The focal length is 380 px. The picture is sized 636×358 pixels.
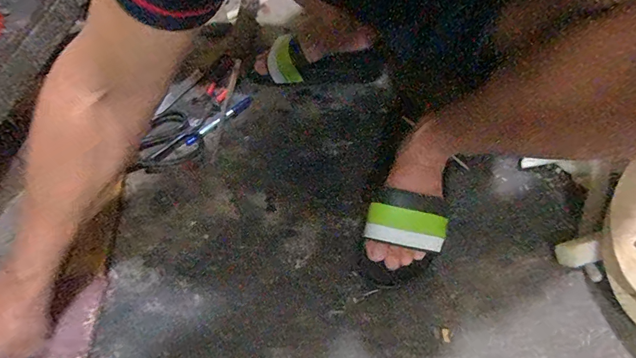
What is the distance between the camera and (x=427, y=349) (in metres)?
0.454

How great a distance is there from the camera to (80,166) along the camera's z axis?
303mm

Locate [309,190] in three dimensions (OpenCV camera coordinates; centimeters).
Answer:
(-1.2, 1.7, 56.9)

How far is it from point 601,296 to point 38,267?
639 mm

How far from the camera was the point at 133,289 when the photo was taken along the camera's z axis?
19.04 inches

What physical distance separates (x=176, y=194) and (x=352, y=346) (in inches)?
12.89

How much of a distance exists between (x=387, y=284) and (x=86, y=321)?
0.365m

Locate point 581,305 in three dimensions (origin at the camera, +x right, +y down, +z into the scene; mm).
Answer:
(337, 162, 483)

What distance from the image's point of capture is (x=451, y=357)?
0.449 meters

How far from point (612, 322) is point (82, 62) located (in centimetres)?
63.4

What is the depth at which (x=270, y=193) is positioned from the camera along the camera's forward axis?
57.1cm

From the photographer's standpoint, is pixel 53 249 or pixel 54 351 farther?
pixel 54 351

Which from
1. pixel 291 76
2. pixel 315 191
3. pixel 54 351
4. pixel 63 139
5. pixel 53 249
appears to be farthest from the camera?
pixel 291 76

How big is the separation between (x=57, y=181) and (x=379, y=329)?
37.6 centimetres

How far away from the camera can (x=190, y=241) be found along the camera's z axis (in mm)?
526

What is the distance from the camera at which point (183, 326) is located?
0.462 metres

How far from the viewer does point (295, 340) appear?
0.459 m

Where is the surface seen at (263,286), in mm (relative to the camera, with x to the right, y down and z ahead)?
(-72, 141, 495)

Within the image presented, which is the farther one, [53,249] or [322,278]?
[322,278]

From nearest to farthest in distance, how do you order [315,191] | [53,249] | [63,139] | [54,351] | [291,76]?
[63,139], [53,249], [54,351], [315,191], [291,76]

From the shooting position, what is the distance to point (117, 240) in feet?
1.681

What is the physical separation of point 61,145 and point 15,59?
298 millimetres

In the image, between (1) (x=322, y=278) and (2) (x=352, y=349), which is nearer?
(2) (x=352, y=349)
